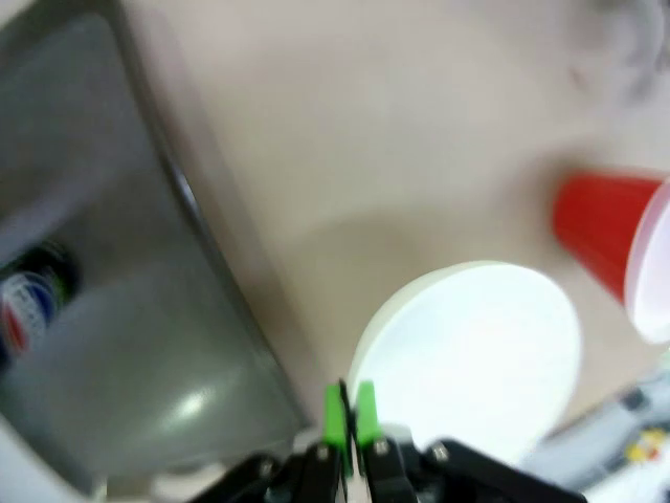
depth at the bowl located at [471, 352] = 14.9 cm
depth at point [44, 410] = 25.5 cm
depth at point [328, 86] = 19.6 cm
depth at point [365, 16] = 18.2 cm
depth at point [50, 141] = 18.2 cm
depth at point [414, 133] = 21.0 cm
